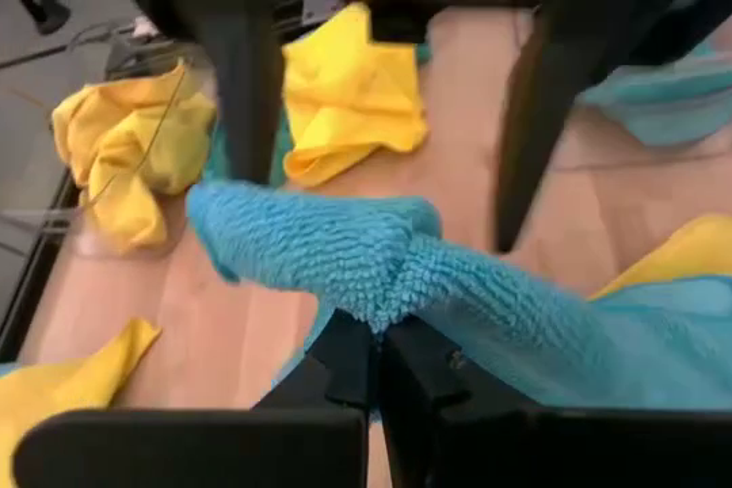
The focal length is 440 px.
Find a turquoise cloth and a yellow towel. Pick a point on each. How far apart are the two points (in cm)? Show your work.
Turquoise cloth: pixel (673, 103), depth: about 27.6 cm
Yellow towel: pixel (106, 117), depth: about 41.0 cm
Offset across the image: about 42.9 cm
Depth offset = 41.0 - 27.6 = 13.4 cm
Distance = sqrt(offset across the image^2 + depth offset^2) = sqrt(42.9^2 + 13.4^2) = 44.9 cm
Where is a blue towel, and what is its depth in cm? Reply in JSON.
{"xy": [266, 229], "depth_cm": 10.2}
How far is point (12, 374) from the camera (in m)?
0.348
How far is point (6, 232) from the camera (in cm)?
208.6
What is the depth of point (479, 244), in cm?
34.0
